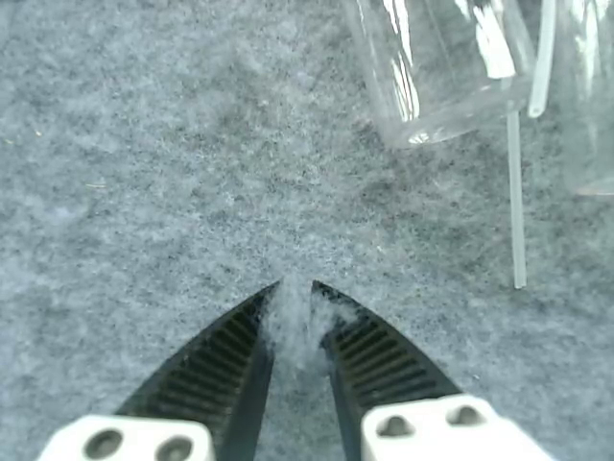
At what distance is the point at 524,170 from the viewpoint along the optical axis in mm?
136

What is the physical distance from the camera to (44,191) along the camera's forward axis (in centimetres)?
14.2

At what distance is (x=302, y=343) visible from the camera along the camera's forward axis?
0.402 ft

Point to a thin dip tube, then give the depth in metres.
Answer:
(516,192), 0.135 metres

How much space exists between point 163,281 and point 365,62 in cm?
9.5

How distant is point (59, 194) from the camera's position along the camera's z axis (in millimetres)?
142

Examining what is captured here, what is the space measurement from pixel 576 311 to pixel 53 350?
0.536ft

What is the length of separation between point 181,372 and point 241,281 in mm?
45

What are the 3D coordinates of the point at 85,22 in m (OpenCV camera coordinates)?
(-0.074, -0.069, 0.146)

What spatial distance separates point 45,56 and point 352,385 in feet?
0.47

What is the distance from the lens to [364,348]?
0.10 m

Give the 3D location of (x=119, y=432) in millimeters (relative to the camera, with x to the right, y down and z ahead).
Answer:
(-32, 35, 74)

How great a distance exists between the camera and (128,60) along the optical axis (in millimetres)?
144

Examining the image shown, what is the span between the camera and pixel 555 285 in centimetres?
13.3

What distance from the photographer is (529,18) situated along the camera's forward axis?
13.8cm
